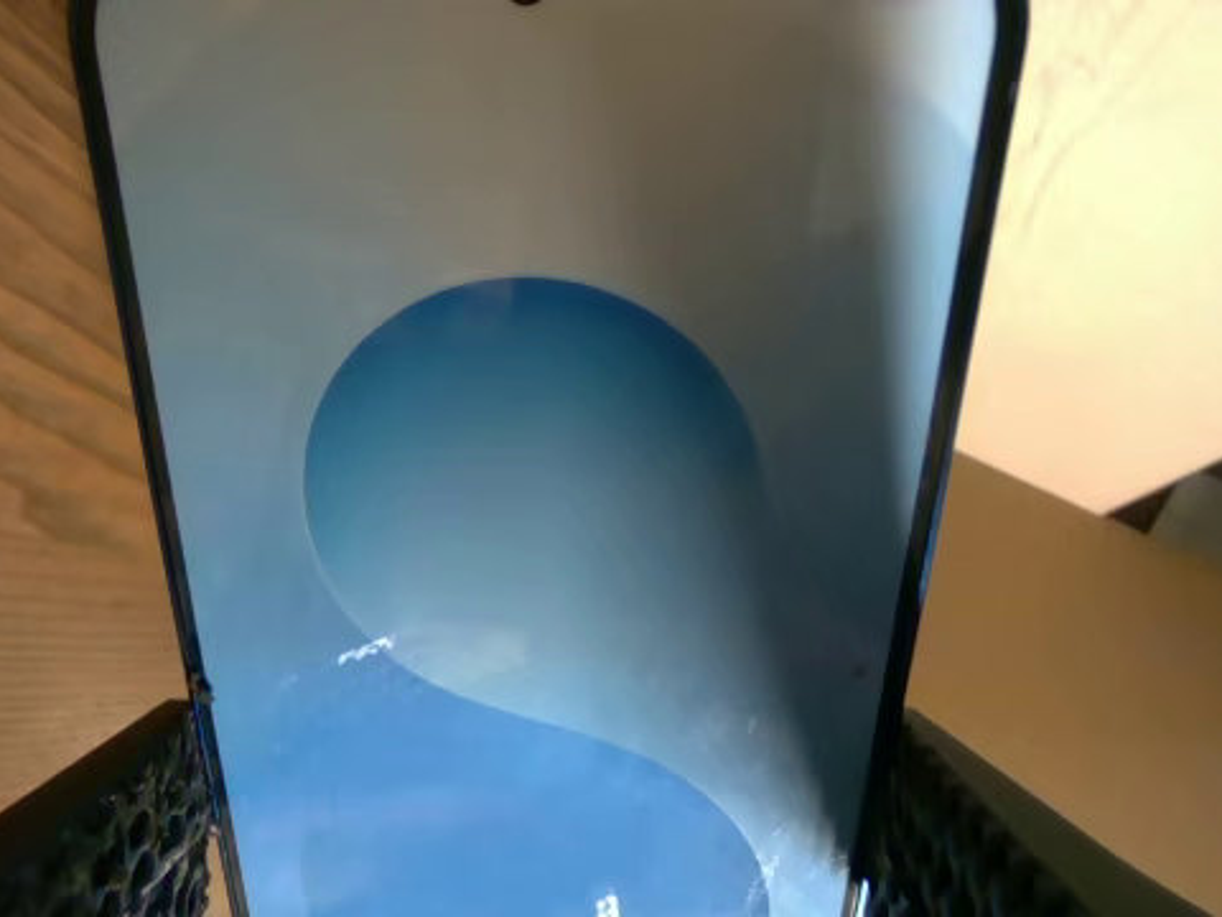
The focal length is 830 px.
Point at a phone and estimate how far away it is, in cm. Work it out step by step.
Position in the image: (548, 245)
Endpoints: (148, 458), (948, 458)
Size in the image = 948 - 148 = 800 px
Actual size ≈ 7.8 cm
Distance = focal length * actual size / size in the image = 830 * 7.8 / 800 = 8.1 cm
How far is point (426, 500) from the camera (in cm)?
8.2
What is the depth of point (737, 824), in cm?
9.2
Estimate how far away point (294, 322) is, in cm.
7.7
